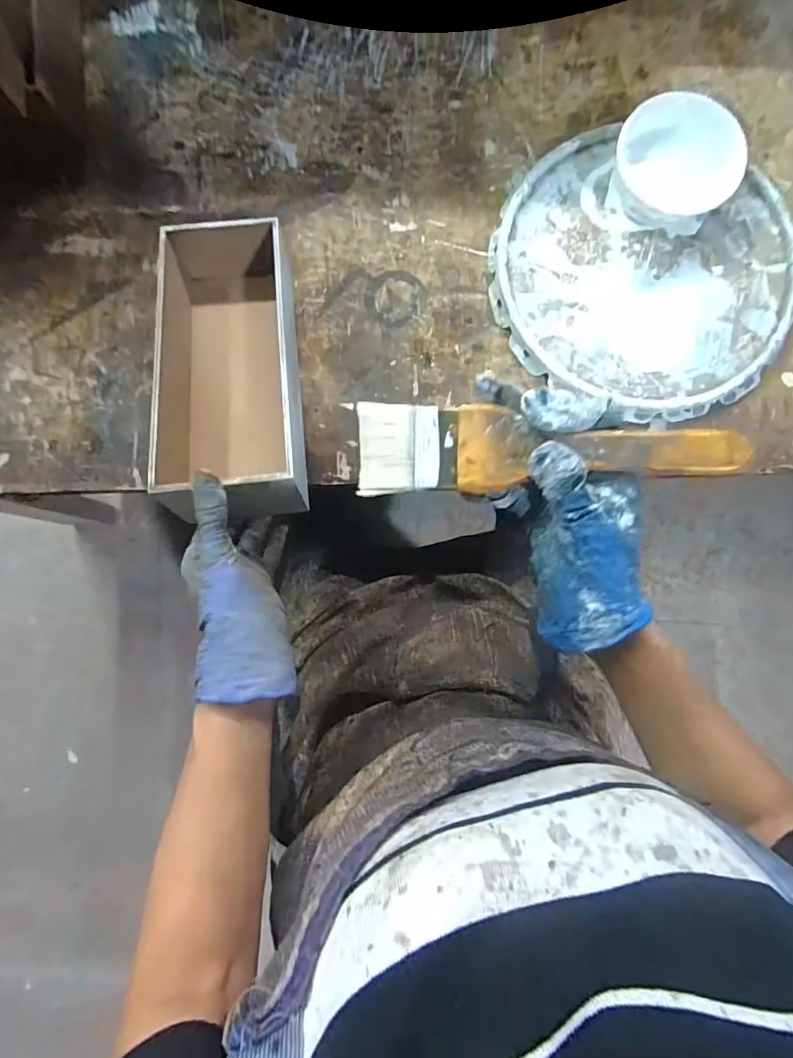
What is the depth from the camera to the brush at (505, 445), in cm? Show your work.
Opposite edges: (359, 448), (753, 450)
True size across the line of sight ≈ 22.7 cm
Apparent size = √((753 − 359)² + (450 − 448)²) = 394 px
Focal length ≈ 470 px
Distance from the camera = focal length × true size / apparent size = 470 × 22.7 / 394 = 27.1 cm
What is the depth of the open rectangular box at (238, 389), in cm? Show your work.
Opposite edges: (210, 222), (231, 518)
True size across the line of sight ≈ 25.6 cm
Apparent size = √((231 − 210)² + (518 − 222)²) = 297 px
Distance from the camera = focal length × true size / apparent size = 470 × 25.6 / 297 = 40.5 cm
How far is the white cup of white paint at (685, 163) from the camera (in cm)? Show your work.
Opposite edges: (676, 90), (676, 235)
True size across the line of sight ≈ 13.9 cm
Apparent size = 235 − 90 = 145 px
Distance from the camera = focal length × true size / apparent size = 470 × 13.9 / 145 = 45.1 cm
